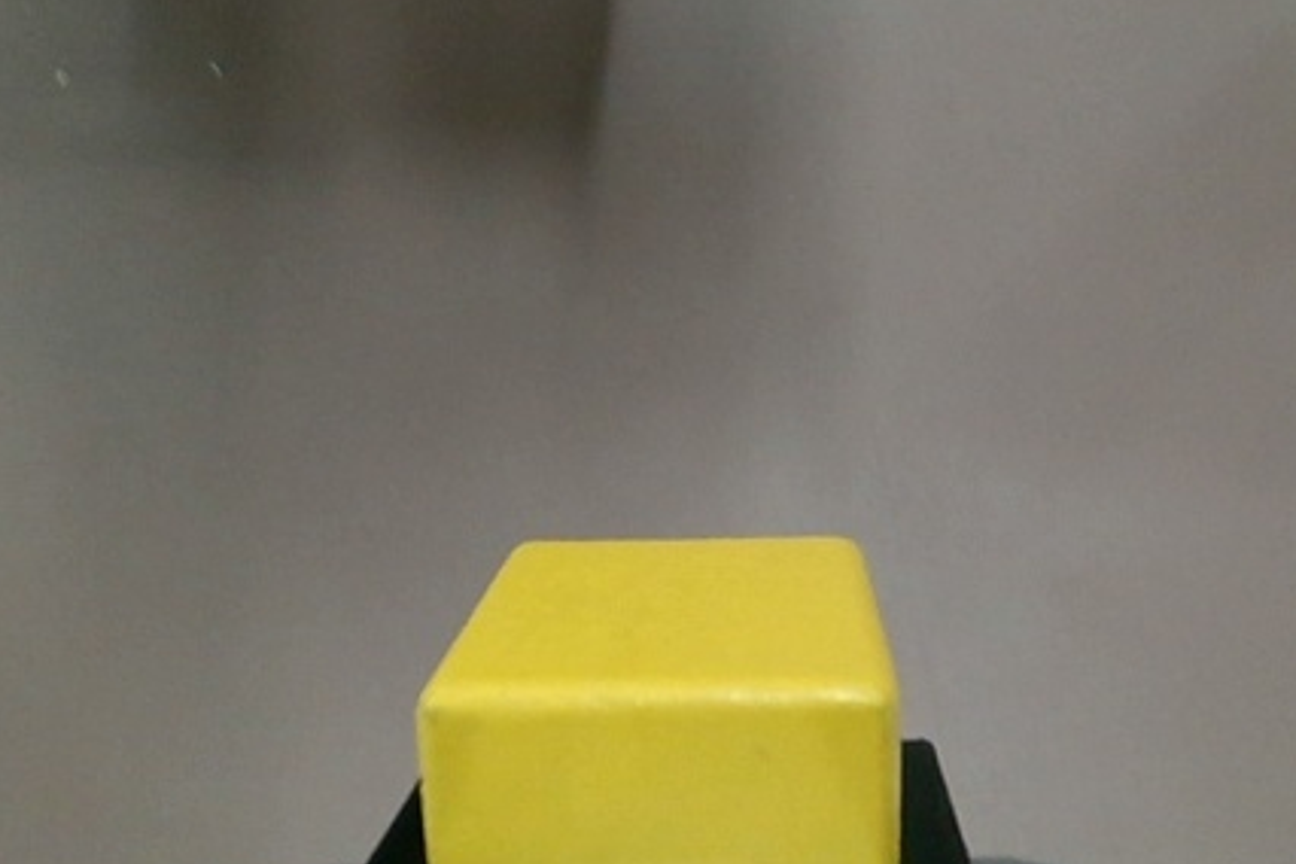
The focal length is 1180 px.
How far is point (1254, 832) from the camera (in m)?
0.422
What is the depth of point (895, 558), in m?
0.418
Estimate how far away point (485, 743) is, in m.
0.124
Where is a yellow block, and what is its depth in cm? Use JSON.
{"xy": [655, 722], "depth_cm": 12.3}
